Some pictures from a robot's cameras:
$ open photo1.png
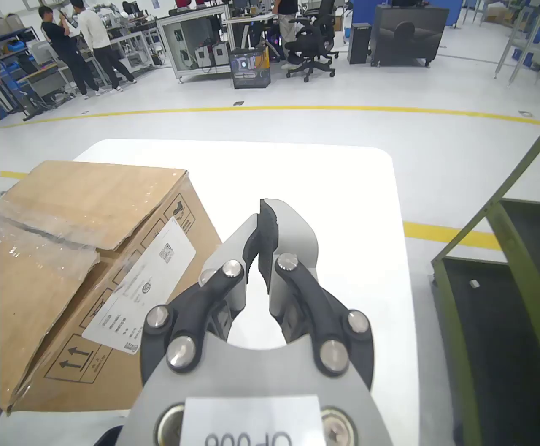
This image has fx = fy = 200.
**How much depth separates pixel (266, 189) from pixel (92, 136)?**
196.9 cm behind.

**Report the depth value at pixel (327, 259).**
It's roughly 31.4 cm from the lens.

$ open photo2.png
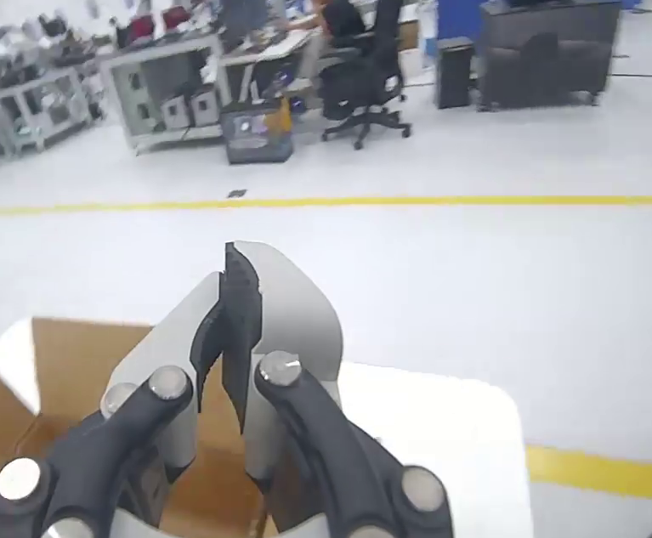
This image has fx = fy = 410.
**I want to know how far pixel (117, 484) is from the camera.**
About 6.4 cm.

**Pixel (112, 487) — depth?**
Roughly 6.2 cm.

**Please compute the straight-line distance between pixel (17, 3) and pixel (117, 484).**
738.8 cm or so.

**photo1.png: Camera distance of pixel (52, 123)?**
Somewhere near 309.3 cm.

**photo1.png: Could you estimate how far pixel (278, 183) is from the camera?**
44.7 cm.

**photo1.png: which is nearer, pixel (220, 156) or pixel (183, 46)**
Pixel (220, 156) is nearer the lens.

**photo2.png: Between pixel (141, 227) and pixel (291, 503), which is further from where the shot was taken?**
It would be pixel (141, 227).

